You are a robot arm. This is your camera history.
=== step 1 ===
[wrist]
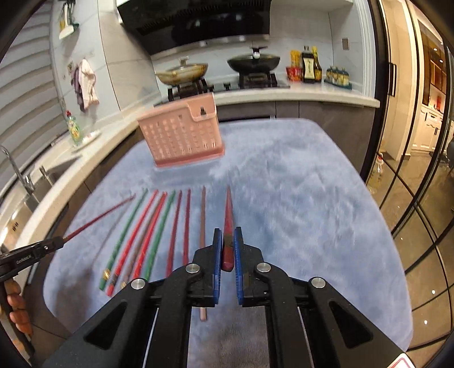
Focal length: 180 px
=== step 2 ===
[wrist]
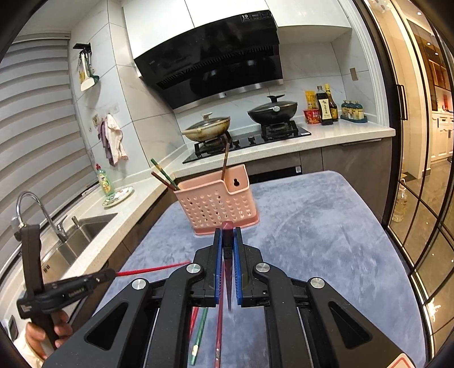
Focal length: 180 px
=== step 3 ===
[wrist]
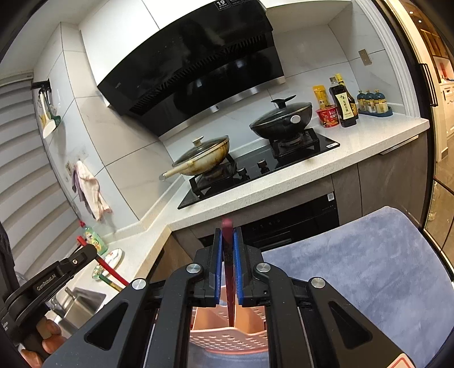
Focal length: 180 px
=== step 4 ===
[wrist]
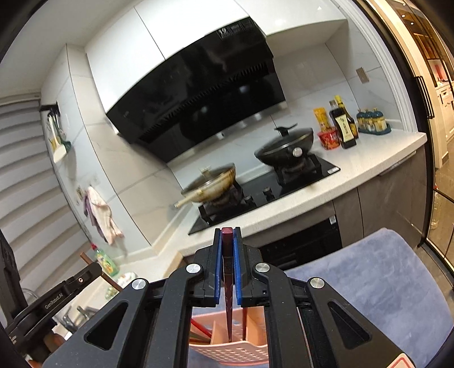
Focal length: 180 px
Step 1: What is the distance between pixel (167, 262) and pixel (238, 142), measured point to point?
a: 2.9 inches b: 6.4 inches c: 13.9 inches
c
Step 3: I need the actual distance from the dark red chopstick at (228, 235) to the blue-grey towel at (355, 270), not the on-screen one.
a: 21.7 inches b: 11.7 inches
b
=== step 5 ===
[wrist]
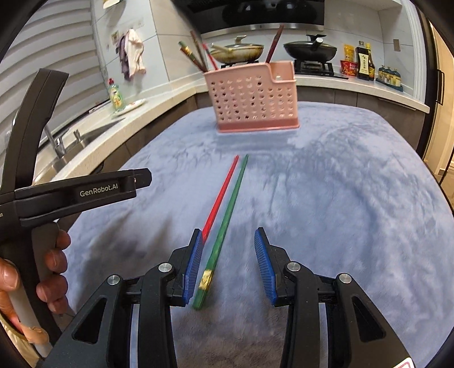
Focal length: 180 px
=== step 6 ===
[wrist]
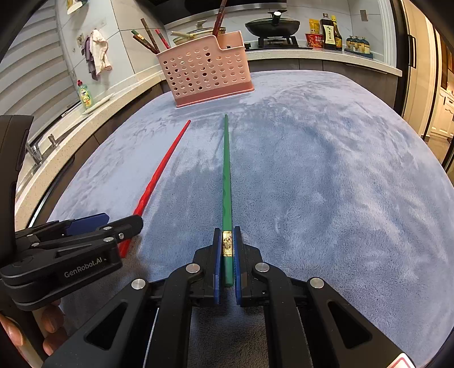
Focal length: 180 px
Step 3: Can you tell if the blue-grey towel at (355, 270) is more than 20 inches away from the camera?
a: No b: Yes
a
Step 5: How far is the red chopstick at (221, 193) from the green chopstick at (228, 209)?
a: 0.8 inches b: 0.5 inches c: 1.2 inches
c
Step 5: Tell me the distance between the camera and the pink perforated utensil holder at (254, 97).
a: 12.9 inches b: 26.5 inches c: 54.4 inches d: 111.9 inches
a
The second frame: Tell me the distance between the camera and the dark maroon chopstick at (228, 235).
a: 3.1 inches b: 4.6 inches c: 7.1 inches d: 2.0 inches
b
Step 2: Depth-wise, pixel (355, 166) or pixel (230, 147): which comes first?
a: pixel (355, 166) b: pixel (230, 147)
a
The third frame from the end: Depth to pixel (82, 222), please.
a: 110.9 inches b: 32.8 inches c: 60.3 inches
b
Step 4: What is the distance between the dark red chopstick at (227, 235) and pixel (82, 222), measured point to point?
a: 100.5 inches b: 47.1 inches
b
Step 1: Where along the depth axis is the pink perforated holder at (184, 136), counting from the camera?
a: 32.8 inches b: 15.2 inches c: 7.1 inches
b
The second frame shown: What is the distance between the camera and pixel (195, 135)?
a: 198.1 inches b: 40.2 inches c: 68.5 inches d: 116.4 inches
b
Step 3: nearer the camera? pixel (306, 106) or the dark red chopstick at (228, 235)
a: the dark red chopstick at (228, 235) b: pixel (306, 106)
a
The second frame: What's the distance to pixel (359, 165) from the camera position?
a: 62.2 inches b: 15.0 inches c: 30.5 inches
c
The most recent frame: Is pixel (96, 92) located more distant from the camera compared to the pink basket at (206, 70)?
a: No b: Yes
b
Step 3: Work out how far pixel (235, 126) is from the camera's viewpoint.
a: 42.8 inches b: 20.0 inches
a
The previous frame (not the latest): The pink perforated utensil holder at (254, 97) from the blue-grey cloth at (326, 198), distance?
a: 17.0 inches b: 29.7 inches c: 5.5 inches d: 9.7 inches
d
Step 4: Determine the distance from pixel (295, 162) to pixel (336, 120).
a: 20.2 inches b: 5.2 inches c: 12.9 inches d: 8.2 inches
c
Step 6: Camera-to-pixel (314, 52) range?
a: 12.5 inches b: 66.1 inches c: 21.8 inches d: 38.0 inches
c
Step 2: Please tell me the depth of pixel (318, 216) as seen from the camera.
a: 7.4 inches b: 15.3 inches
b
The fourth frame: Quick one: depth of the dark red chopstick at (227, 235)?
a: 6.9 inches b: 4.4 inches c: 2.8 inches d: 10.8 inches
b
